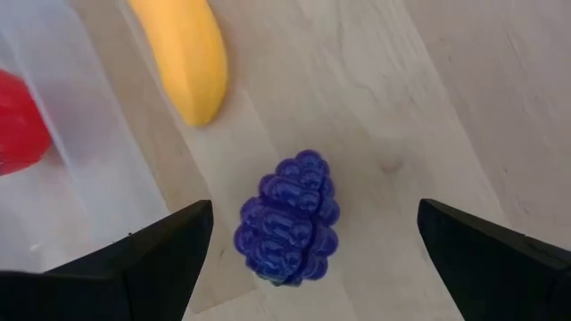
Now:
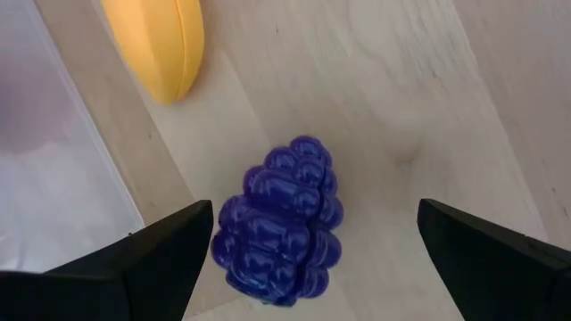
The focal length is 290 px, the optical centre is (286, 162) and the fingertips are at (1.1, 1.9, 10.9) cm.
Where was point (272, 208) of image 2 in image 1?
[282, 205]
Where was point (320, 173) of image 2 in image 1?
[320, 179]
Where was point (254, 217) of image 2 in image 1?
[268, 213]
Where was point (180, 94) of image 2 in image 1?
[207, 119]
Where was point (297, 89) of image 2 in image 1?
[301, 113]
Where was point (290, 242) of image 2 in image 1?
[296, 232]
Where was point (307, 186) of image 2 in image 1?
[309, 189]
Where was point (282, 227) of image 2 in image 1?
[290, 220]
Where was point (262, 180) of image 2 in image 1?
[274, 184]
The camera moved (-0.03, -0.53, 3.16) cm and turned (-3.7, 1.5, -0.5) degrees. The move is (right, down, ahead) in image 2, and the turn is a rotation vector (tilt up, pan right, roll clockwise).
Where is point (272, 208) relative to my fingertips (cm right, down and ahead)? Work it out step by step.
In image 1: (282, 205)
Lens distortion: small
Corrected for the turn = (282, 205) rotated by (3.7, -1.5, 0.5) degrees = (274, 186)
Parallax in y = 186 − 208 = -22 px
Pixels from centre = 186 − 162 = 24 px
Depth = (focal length × move down − pixels from centre × move ahead) / parallax = (290 × (-0.53) − 24 × 3.16) / (-22) = (-153.7 − 75.84) / (-22) = -229.54 / (-22) = 10.4 cm
Right of the camera = (x − centre x) × depth / focal length = (272 − 286) × 10.4 / 290 = -0.5 cm
Down from the camera = (y − centre y) × depth / focal length = (208 − 162) × 10.4 / 290 = 1.6 cm
Offset = (right, down, depth) − fingertips = (-0.5, 1.6, 10.4) − (1.1, 1.9, 10.9) = (-1.6, -0.3, -0.5) cm
Between the fingers? yes
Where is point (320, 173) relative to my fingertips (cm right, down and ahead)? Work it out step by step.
In image 1: (320, 179)
Lens distortion: small
Corrected for the turn = (320, 179) rotated by (3.7, -1.5, 0.5) degrees = (312, 160)
Parallax in y = 160 − 173 = -13 px
Pixels from centre = 160 − 162 = -2 px
Depth = (focal length × move down − pixels from centre × move ahead) / parallax = (290 × (-0.53) − (-2) × 3.16) / (-13) = (-153.7 − (-6.32)) / (-13) = -147.38 / (-13) = 11.3 cm
Right of the camera = (x − centre x) × depth / focal length = (320 − 286) × 11.3 / 290 = 1.3 cm
Down from the camera = (y − centre y) × depth / focal length = (173 − 162) × 11.3 / 290 = 0.4 cm
Offset = (right, down, depth) − fingertips = (1.3, 0.4, 11.3) − (1.1, 1.9, 10.9) = (0.2, -1.5, 0.4) cm
Between the fingers? maybe
